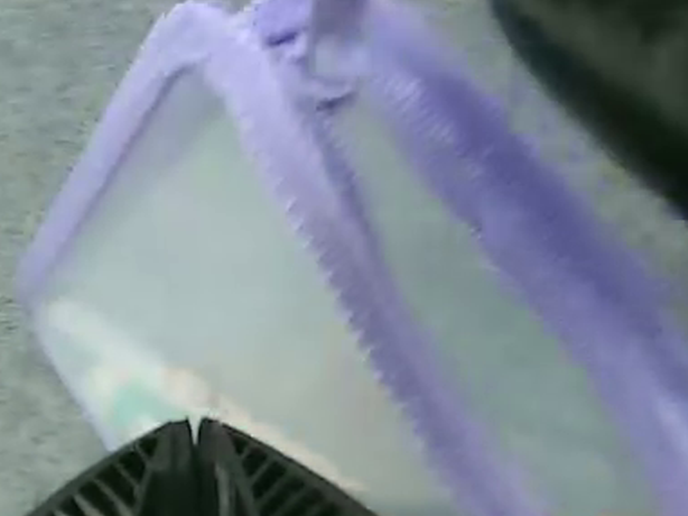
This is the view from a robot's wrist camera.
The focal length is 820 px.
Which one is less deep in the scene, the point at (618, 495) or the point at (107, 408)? the point at (107, 408)
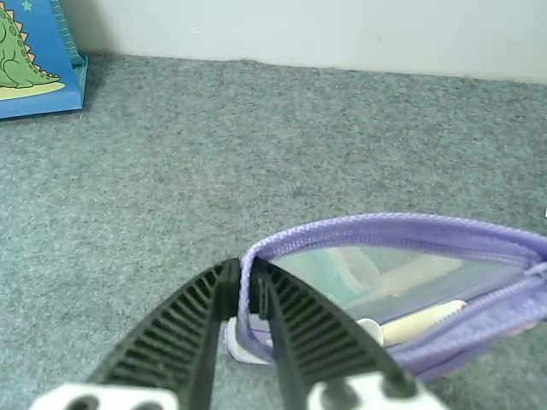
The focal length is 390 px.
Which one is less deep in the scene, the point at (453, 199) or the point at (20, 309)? the point at (20, 309)
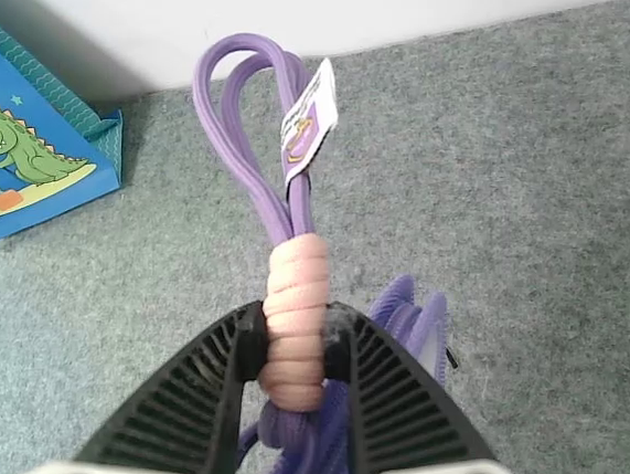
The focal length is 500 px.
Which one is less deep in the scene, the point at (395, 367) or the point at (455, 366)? the point at (395, 367)
